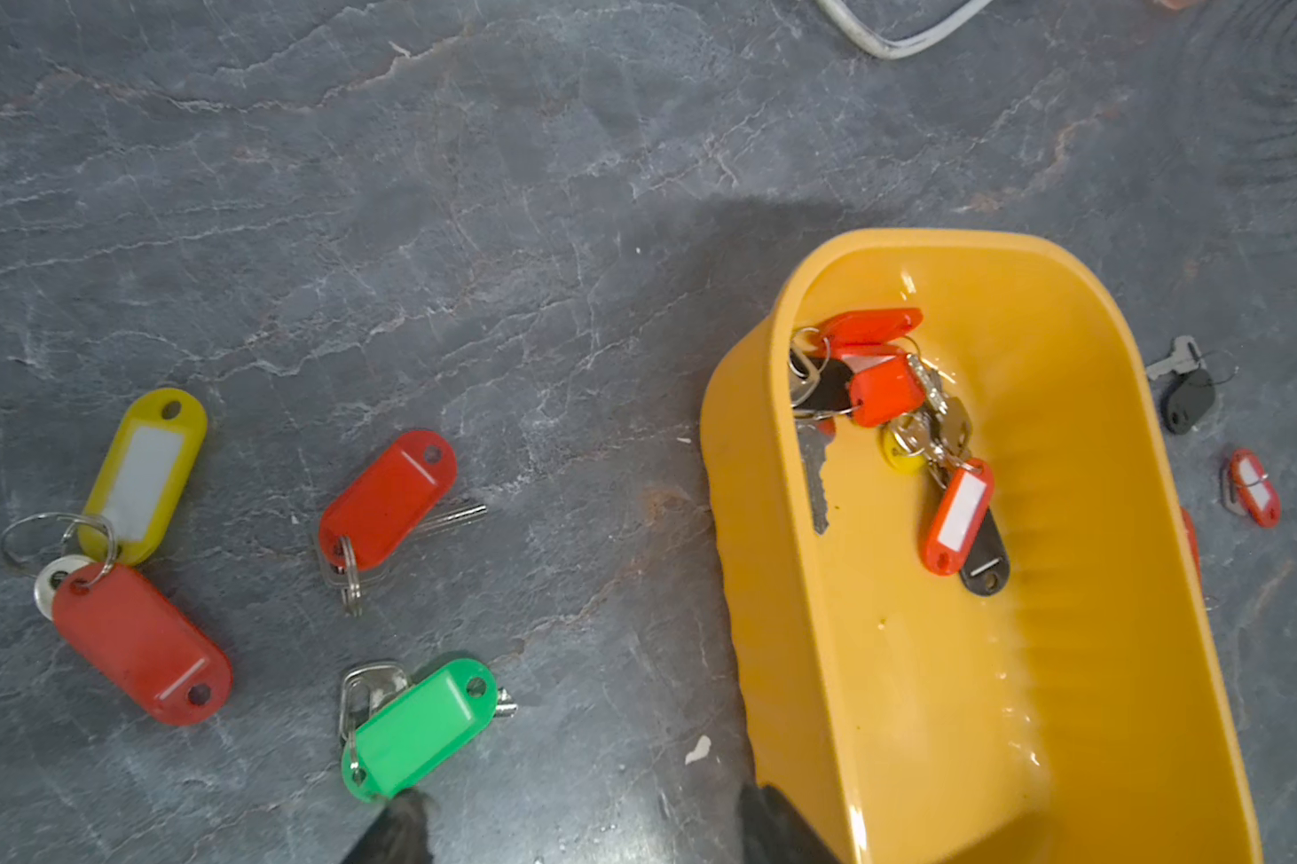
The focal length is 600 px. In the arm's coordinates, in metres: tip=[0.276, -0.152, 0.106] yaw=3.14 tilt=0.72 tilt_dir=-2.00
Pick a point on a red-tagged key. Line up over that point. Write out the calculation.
Red-tagged key: pixel (120, 623)
Where the gripper would land: (476, 704)
Error right in the picture ~ -0.095 m
Error up in the picture ~ 0.026 m
Picture right, in the arm's axes = (cos(yaw), sin(yaw)) = (cos(3.14), sin(3.14)) = (-1.000, 0.002)
Picture up, in the arm's axes = (-sin(yaw), cos(yaw)) = (-0.002, -1.000)
Move = error right * picture right + error up * picture up = -0.095 * (-1.000, 0.002) + 0.026 * (-0.002, -1.000) = (0.095, -0.026) m
New position = tip + move = (0.276, -0.152) + (0.095, -0.026) = (0.371, -0.178) m
Distance to move = sqrt(0.095**2 + (-0.026)**2) = 0.098 m
Lined up before moving (within 0.02 m)? 0.098 >= 0.02, so no
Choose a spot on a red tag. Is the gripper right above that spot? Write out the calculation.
Red tag: pixel (404, 483)
Where the gripper would land: (476, 704)
Error right in the picture ~ -0.025 m
Error up in the picture ~ 0.064 m
Picture right, in the arm's axes = (cos(yaw), sin(yaw)) = (cos(3.14), sin(3.14)) = (-1.000, 0.002)
Picture up, in the arm's axes = (-sin(yaw), cos(yaw)) = (-0.002, -1.000)
Move = error right * picture right + error up * picture up = -0.025 * (-1.000, 0.002) + 0.064 * (-0.002, -1.000) = (0.025, -0.064) m
New position = tip + move = (0.276, -0.152) + (0.025, -0.064) = (0.301, -0.216) m
Distance to move = sqrt(0.025**2 + (-0.064)**2) = 0.069 m
Lined up (within 0.02 m)? 0.069 >= 0.02, so no
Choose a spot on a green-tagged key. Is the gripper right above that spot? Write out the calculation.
Green-tagged key: pixel (427, 723)
Where the gripper would land: (476, 704)
Error right in the picture ~ -0.015 m
Error up in the picture ~ -0.004 m
Picture right, in the arm's axes = (cos(yaw), sin(yaw)) = (cos(3.14), sin(3.14)) = (-1.000, 0.002)
Picture up, in the arm's axes = (-sin(yaw), cos(yaw)) = (-0.002, -1.000)
Move = error right * picture right + error up * picture up = -0.015 * (-1.000, 0.002) + (-0.004) * (-0.002, -1.000) = (0.015, 0.004) m
New position = tip + move = (0.276, -0.152) + (0.015, 0.004) = (0.291, -0.148) m
Distance to move = sqrt(0.015**2 + 0.004**2) = 0.016 m
Lined up (within 0.02 m)? 0.016 < 0.02, so yes
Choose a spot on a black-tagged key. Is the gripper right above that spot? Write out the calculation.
Black-tagged key: pixel (1190, 397)
Where the gripper would land: (476, 704)
Error right in the picture ~ 0.394 m
Error up in the picture ~ 0.131 m
Picture right, in the arm's axes = (cos(yaw), sin(yaw)) = (cos(3.14), sin(3.14)) = (-1.000, 0.002)
Picture up, in the arm's axes = (-sin(yaw), cos(yaw)) = (-0.002, -1.000)
Move = error right * picture right + error up * picture up = 0.394 * (-1.000, 0.002) + 0.131 * (-0.002, -1.000) = (-0.394, -0.130) m
New position = tip + move = (0.276, -0.152) + (-0.394, -0.130) = (-0.118, -0.282) m
Distance to move = sqrt((-0.394)**2 + (-0.130)**2) = 0.415 m
Lined up (within 0.02 m)? 0.415 >= 0.02, so no
